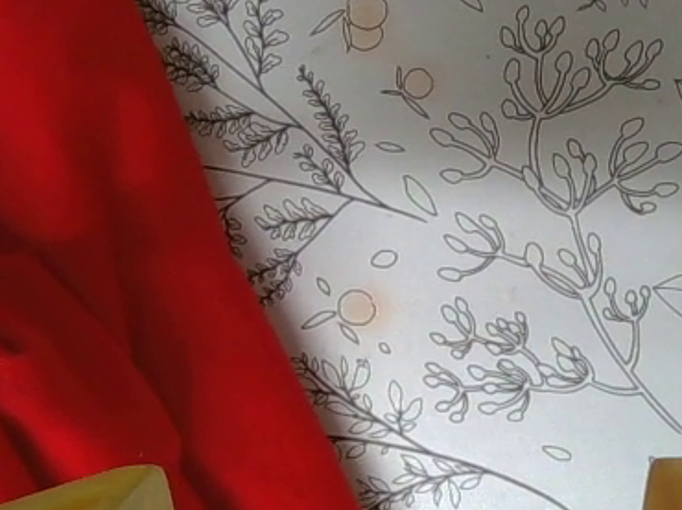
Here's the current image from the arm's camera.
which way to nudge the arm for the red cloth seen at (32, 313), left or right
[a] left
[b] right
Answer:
[a]
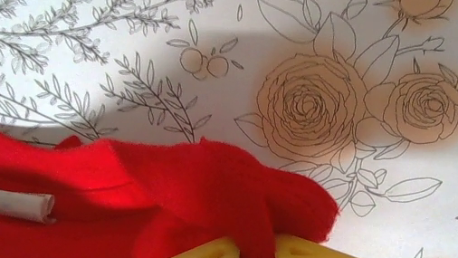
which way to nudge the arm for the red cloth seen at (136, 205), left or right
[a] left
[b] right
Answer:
[a]
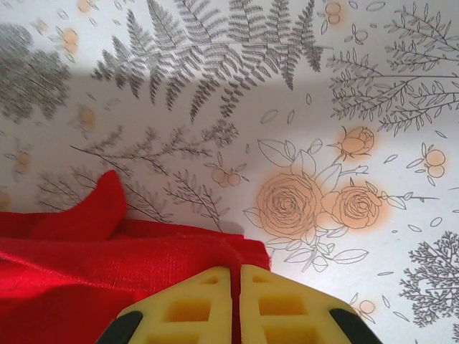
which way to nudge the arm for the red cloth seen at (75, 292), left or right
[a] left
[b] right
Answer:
[a]
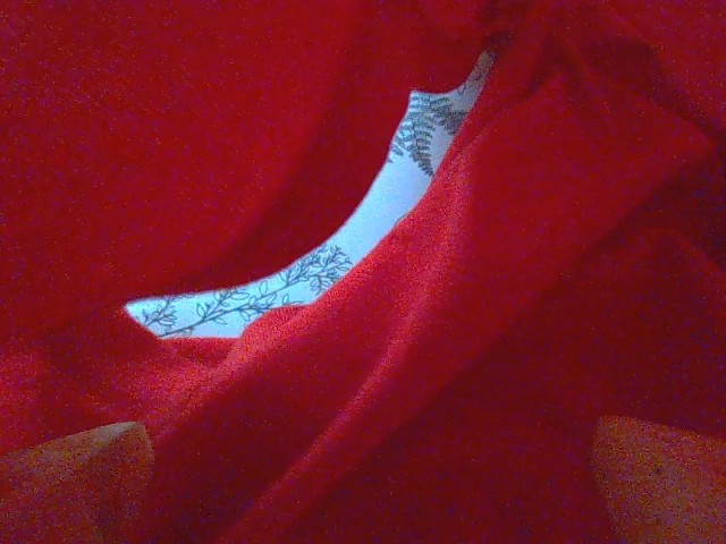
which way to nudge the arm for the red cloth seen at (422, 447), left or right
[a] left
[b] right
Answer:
[b]
